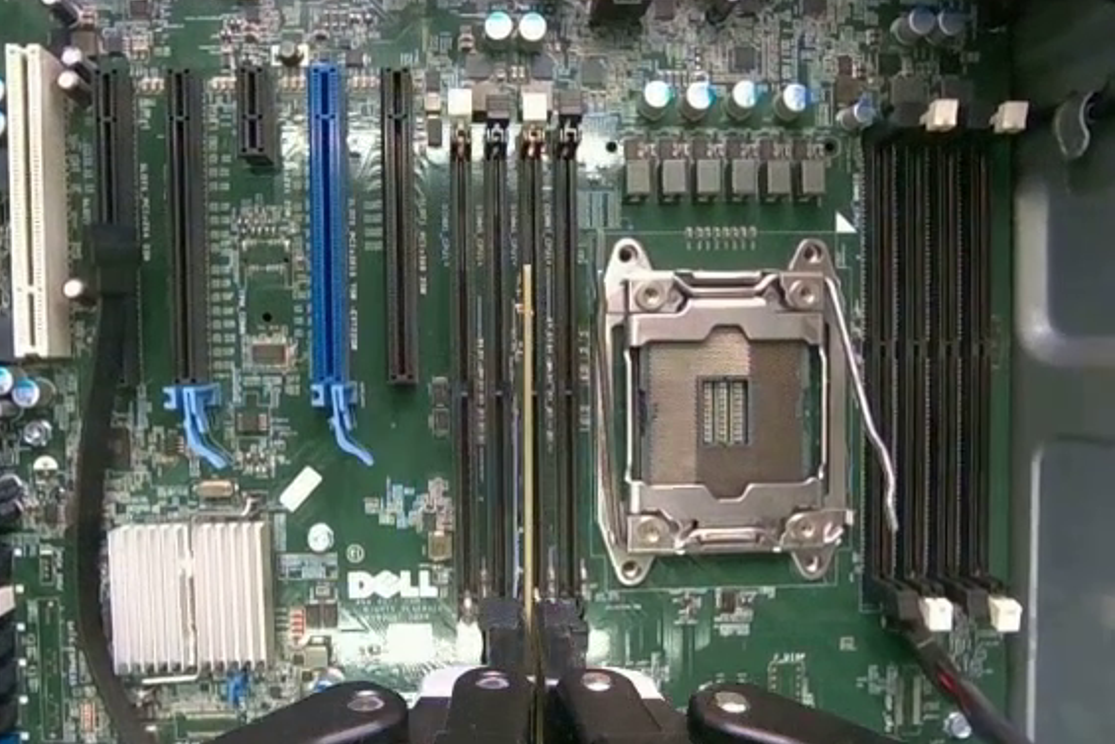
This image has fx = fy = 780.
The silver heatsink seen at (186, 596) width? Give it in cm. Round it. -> 5 cm.
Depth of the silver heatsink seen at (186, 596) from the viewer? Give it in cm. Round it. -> 22 cm.
